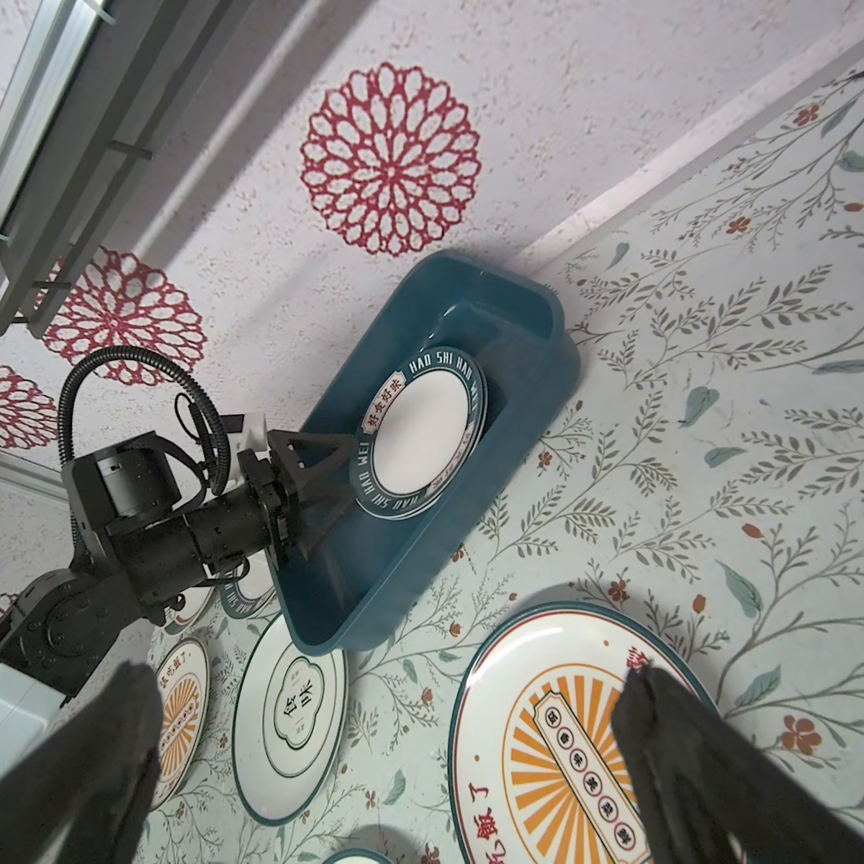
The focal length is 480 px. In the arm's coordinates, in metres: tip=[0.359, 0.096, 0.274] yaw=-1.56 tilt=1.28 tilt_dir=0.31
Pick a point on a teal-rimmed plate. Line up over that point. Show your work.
Teal-rimmed plate: pixel (426, 415)
Spot straight below the gripper: (761, 781)
Gap right in the picture ≈ -0.175 m
Gap up in the picture ≈ 0.308 m
Picture right, in the arm's axes = (cos(yaw), sin(yaw)) = (cos(-1.56), sin(-1.56)) = (0.011, -1.000)
Picture up, in the arm's axes = (-sin(yaw), cos(yaw)) = (1.000, 0.011)
Move = gap right × picture right + gap up × picture up = -0.175 × (0.011, -1.000) + 0.308 × (1.000, 0.011) = (0.306, 0.178) m
Goal = tip + move = (0.359, 0.096) + (0.306, 0.178) = (0.665, 0.274) m
Length of the move = √(0.306² + 0.178²) = 0.354 m
Already lined up (within 0.02 m)? 0.354 ≥ 0.02, so no
